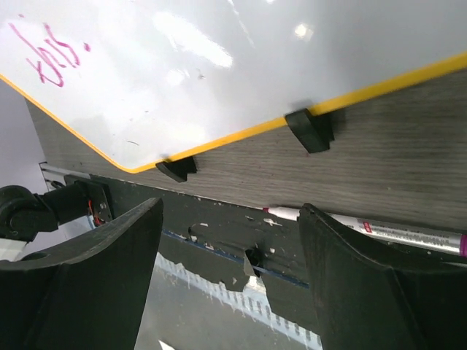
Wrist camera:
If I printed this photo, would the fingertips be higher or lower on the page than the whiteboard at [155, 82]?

The fingertips are lower in the photo.

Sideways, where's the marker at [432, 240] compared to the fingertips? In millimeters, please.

Estimate: 113 mm right.

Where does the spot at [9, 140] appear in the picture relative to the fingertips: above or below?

In the picture, the spot at [9, 140] is above the fingertips.

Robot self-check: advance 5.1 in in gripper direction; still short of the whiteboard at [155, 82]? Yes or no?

no

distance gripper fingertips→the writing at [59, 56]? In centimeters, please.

Something like 16.8 cm.

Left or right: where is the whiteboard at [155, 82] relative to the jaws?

My answer: left.

